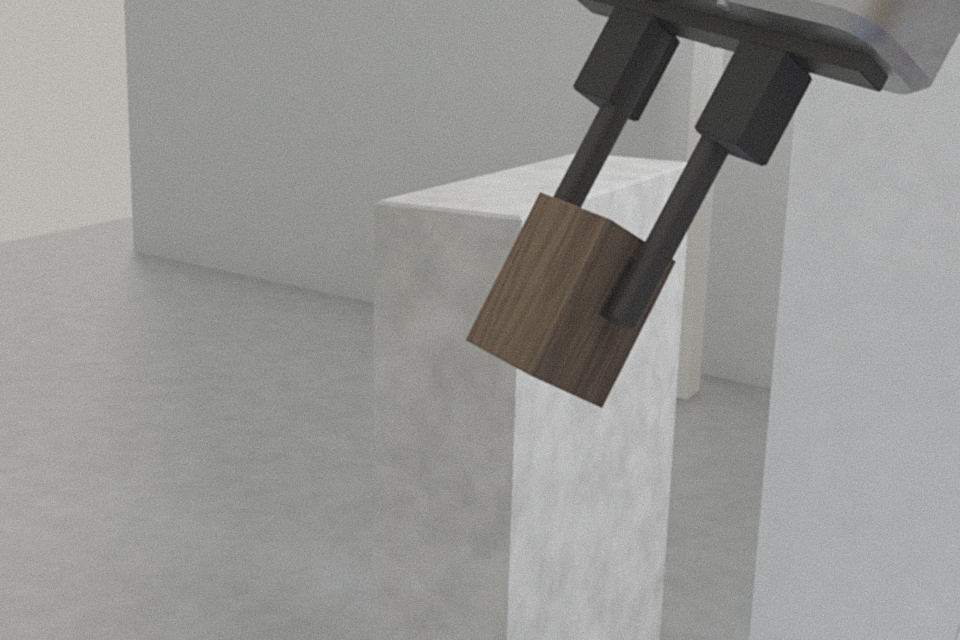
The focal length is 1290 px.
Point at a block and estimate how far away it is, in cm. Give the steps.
Location: (562, 300)
Opposite edges: (532, 376), (611, 220)
Size in the image = √((611 − 532)² + (376 − 220)²) = 175 px
Actual size ≈ 5.7 cm
Distance from the camera = focal length × actual size ÷ size in the image = 1290 × 5.7 ÷ 175 = 42.0 cm
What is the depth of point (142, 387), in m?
3.651
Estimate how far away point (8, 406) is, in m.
3.455
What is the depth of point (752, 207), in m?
3.744
